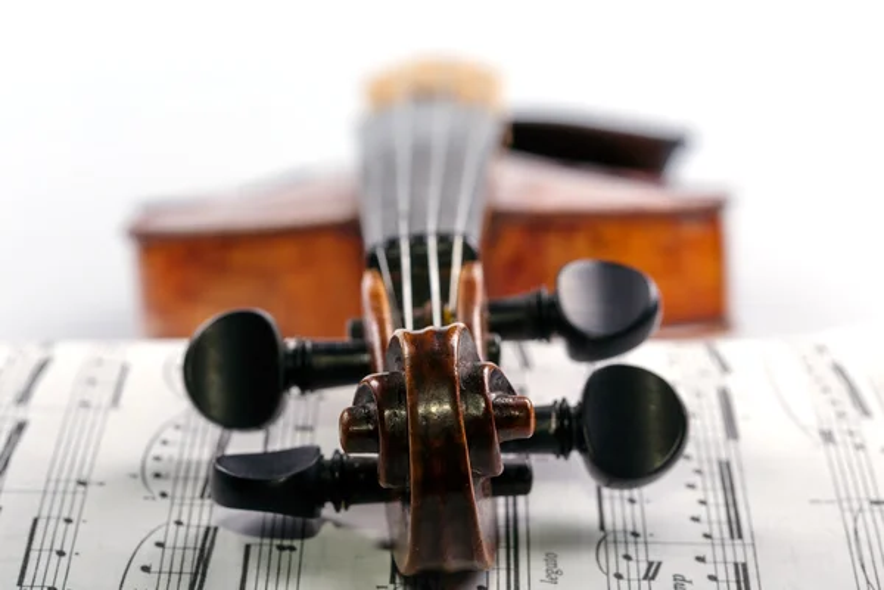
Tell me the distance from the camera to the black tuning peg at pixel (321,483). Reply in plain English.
The black tuning peg at pixel (321,483) lies at roughly 46.5 cm from the camera.

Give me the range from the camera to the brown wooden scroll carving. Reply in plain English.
Relative to the camera, the brown wooden scroll carving sits at a depth of 42.0 cm.

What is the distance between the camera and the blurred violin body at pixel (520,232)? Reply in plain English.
The depth at the blurred violin body at pixel (520,232) is 63.6 cm.

